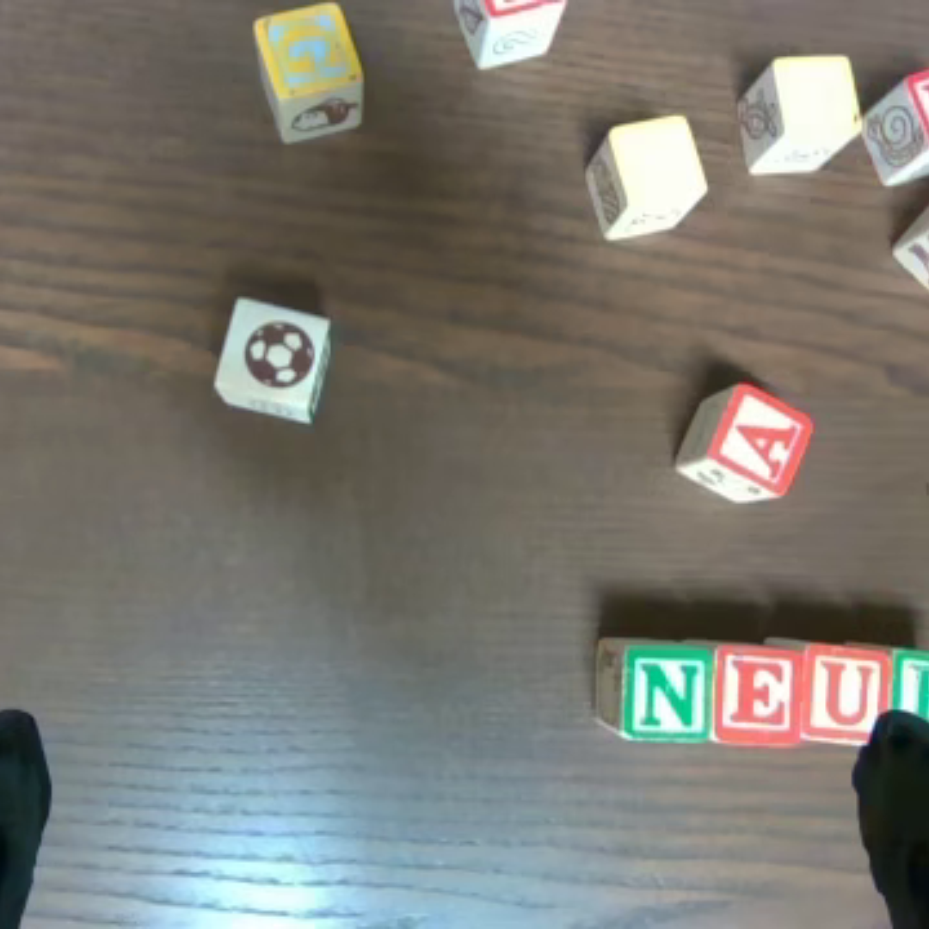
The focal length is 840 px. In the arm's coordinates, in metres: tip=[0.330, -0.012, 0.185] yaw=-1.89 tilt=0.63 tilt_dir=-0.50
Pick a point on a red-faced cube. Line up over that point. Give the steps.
Red-faced cube: at (744, 442)
Going straight down, the gripper lands at: (364, 655)
Error right in the picture ≈ 0.122 m
Error up in the picture ≈ 0.071 m
Picture right, in the arm's axes = (cos(yaw), sin(yaw)) = (cos(-1.89), sin(-1.89)) = (-0.314, -0.949)
Picture up, in the arm's axes = (-sin(yaw), cos(yaw)) = (0.949, -0.314)
Move = error right · picture right + error up · picture up = 0.122 · (-0.314, -0.949) + 0.071 · (0.949, -0.314) = (0.029, -0.138) m
Goal = tip + move = (0.330, -0.012) + (0.029, -0.138) = (0.359, -0.150) m
Distance to move = √(0.029² + (-0.138)²) = 0.141 m
Lined up before the move (within 0.02 m)? 0.141 ≥ 0.02, so no
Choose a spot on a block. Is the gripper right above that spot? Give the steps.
Block: at (303, 39)
Going straight down, the gripper lands at: (364, 655)
Error right in the picture ≈ -0.028 m
Error up in the picture ≈ 0.202 m
Picture right, in the arm's axes = (cos(yaw), sin(yaw)) = (cos(-1.89), sin(-1.89)) = (-0.314, -0.949)
Picture up, in the arm's axes = (-sin(yaw), cos(yaw)) = (0.949, -0.314)
Move = error right · picture right + error up · picture up = -0.028 · (-0.314, -0.949) + 0.202 · (0.949, -0.314) = (0.200, -0.037) m
Goal = tip + move = (0.330, -0.012) + (0.200, -0.037) = (0.530, -0.049) m
Distance to move = √(0.200² + (-0.037)²) = 0.203 m
Lined up (within 0.02 m)? 0.203 ≥ 0.02, so no
